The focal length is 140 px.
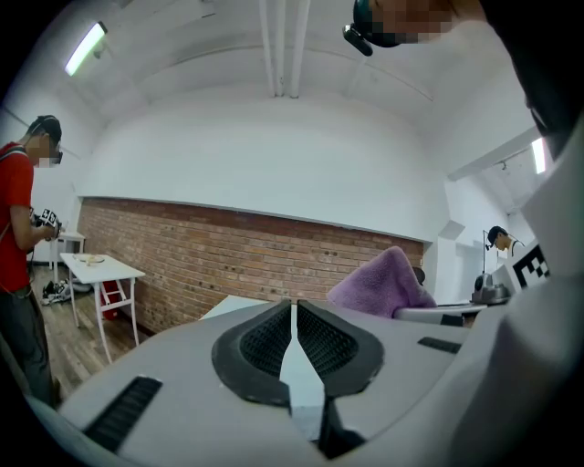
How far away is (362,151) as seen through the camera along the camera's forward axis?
3.537 feet

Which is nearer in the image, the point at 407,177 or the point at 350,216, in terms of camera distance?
the point at 350,216

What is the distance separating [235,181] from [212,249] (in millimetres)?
575

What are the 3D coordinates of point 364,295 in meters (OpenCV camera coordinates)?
(0.087, 0.076, 0.145)

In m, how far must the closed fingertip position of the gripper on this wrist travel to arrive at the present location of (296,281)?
0.980

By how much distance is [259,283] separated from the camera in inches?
39.76

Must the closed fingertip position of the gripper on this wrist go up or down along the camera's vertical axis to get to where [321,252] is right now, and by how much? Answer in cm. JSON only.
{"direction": "down", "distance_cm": 10.7}

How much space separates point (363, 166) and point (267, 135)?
34.47 inches

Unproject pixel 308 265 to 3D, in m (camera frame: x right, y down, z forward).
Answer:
(0.133, 0.265, 1.059)

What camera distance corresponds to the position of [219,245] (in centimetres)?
102.8

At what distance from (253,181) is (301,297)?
0.964 m

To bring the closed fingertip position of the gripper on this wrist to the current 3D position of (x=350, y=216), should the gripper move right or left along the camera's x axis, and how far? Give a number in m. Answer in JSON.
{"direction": "right", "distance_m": 0.441}

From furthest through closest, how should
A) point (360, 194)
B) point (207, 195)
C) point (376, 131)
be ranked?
1. point (376, 131)
2. point (360, 194)
3. point (207, 195)

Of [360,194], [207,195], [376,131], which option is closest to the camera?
[207,195]

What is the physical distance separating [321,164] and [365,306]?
3.630 feet

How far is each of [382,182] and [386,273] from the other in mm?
1243

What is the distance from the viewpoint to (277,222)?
109.2 centimetres

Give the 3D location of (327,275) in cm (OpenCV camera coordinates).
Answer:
(28.2, 34.3, 105.7)

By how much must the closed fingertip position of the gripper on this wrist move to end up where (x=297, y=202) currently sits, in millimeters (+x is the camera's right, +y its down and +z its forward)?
(36, -273, 872)

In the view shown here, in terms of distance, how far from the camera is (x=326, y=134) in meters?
1.075

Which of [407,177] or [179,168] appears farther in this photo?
[407,177]

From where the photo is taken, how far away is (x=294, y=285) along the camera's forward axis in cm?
102.6

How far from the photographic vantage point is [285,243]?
1.072 meters

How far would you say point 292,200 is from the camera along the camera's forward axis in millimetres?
980

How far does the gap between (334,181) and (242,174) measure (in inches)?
28.26

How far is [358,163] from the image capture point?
105.9 centimetres

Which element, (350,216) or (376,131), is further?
(376,131)
